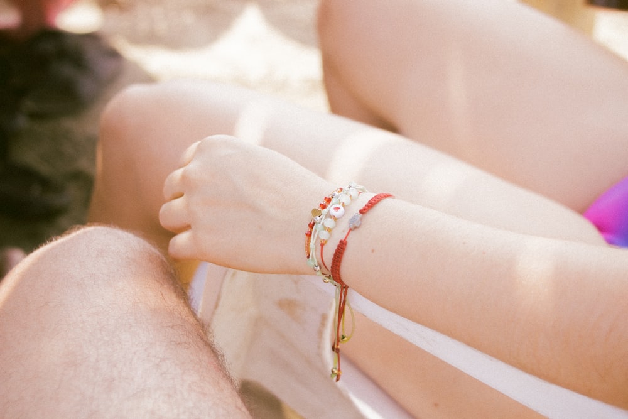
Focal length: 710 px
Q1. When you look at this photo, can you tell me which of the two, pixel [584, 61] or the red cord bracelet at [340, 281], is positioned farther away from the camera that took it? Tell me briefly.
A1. I think pixel [584, 61].

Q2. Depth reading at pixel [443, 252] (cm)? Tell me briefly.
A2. 38.0cm or so.

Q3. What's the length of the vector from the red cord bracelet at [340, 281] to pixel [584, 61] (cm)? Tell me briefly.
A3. They're about 24.1cm apart.

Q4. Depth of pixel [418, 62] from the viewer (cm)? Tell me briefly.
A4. Roughly 51.7cm.

